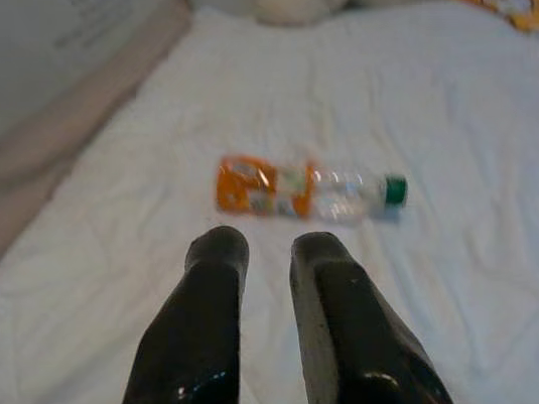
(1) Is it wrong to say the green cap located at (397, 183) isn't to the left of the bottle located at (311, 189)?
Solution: no
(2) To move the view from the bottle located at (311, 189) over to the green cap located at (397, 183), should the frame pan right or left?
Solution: right
